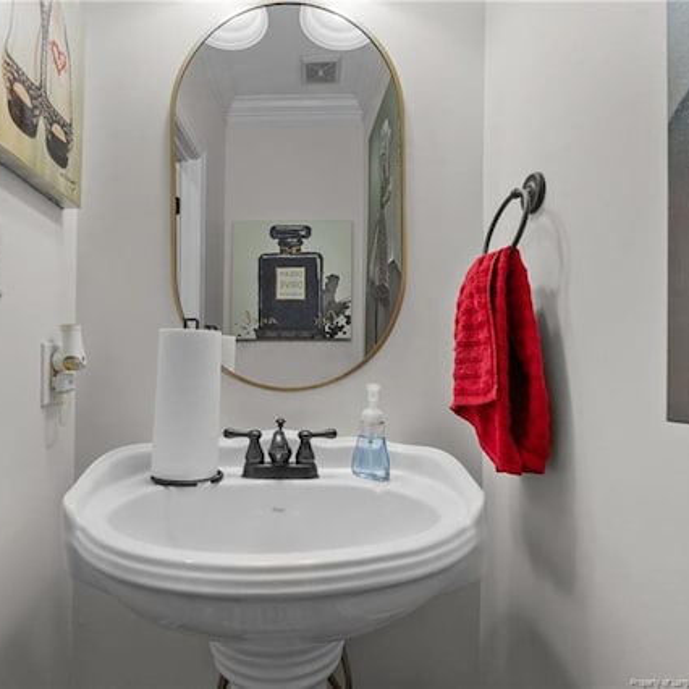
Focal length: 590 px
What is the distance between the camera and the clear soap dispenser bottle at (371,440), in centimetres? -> 107.9 centimetres
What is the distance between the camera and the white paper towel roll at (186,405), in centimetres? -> 98.7 centimetres
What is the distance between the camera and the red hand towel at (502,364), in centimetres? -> 93.7 centimetres
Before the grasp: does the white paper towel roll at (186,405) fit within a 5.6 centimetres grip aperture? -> no
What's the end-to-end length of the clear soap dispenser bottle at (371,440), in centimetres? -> 17.4 centimetres
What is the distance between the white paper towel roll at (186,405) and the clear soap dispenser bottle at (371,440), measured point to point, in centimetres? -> 34.2 centimetres
